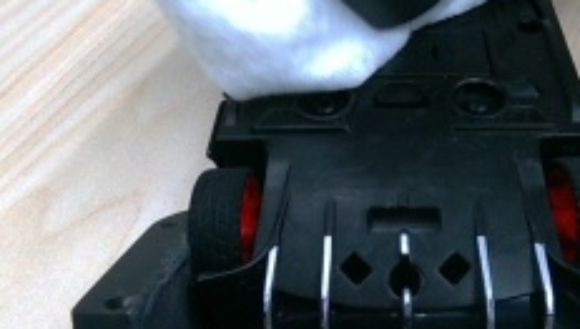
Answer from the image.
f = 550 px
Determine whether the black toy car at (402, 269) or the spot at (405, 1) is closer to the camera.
The black toy car at (402, 269).
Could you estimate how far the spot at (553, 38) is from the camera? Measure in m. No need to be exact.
Roughly 0.09 meters from the viewpoint.
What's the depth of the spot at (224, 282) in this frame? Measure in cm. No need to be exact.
Approximately 7 centimeters.
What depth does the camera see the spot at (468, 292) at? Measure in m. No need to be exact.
Approximately 0.06 meters.
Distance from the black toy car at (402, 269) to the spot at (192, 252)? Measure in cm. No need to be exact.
Around 3 centimeters.
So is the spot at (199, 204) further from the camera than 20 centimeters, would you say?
No.
